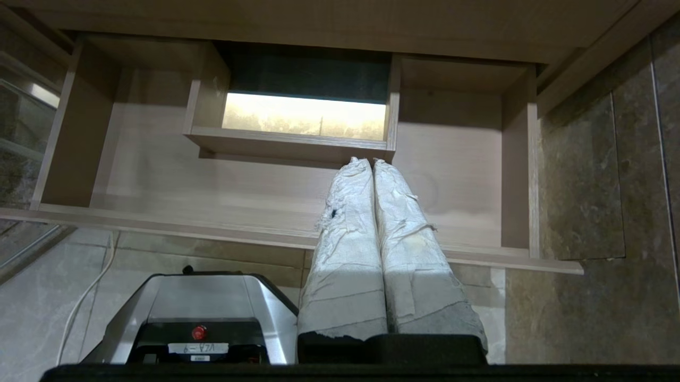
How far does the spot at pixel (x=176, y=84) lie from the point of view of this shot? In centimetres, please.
Around 80.4 cm.

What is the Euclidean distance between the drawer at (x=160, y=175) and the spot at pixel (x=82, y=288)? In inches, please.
Around 19.0 in.

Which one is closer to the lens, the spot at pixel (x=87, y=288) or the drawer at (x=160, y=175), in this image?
The drawer at (x=160, y=175).

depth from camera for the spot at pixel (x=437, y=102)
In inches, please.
Around 31.0 in.

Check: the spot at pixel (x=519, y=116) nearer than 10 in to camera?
No.

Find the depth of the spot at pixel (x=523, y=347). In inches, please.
Around 32.1 in.

